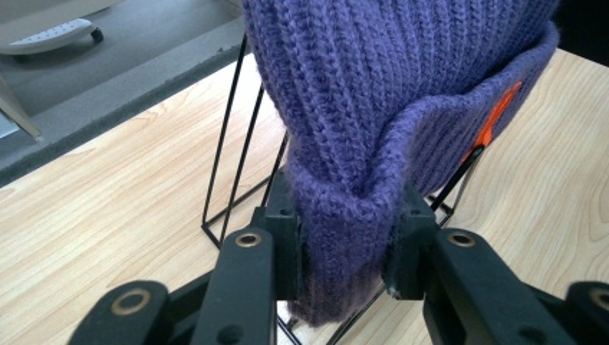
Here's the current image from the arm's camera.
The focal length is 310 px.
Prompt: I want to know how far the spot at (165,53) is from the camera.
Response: Approx. 144.3 cm

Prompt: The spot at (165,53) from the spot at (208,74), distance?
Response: Approx. 27.2 cm

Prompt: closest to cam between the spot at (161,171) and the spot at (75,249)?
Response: The spot at (75,249)

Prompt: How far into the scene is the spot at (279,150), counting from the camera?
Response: Approx. 34.6 cm

